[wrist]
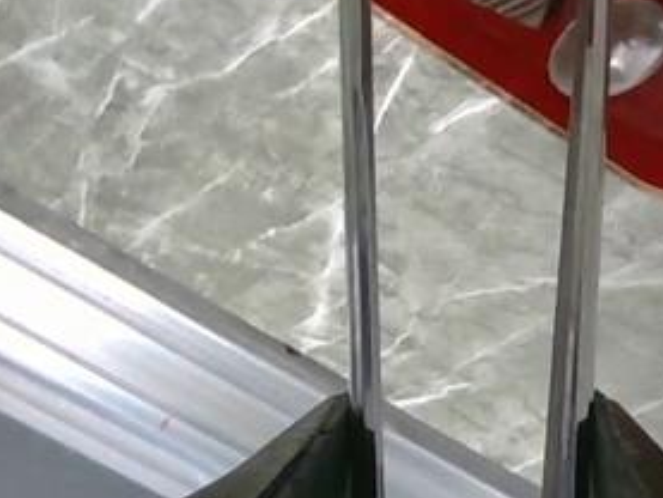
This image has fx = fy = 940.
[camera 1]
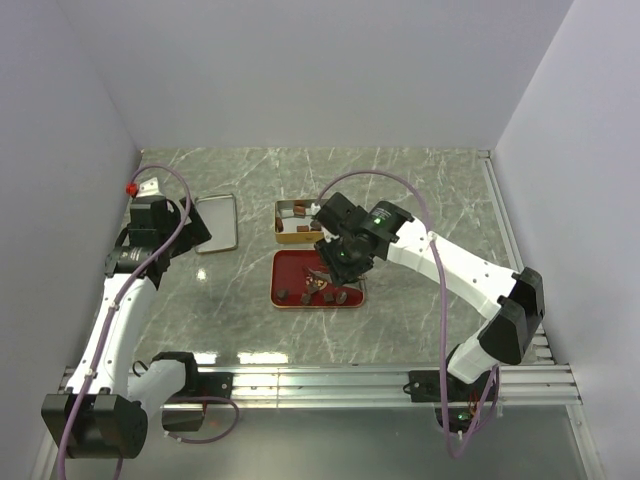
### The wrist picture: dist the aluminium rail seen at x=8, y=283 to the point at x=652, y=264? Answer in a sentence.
The aluminium rail seen at x=8, y=283 and the point at x=652, y=264 sit about 23.5cm from each other.

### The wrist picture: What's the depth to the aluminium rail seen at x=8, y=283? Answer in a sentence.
The scene depth at the aluminium rail seen at x=8, y=283 is 37.5cm.

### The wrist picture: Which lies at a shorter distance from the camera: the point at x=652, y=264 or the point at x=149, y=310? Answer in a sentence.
From the camera's viewpoint, the closer of the point at x=652, y=264 and the point at x=149, y=310 is the point at x=652, y=264.

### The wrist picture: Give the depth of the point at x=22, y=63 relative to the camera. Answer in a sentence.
The point at x=22, y=63 sits 33.1cm from the camera.

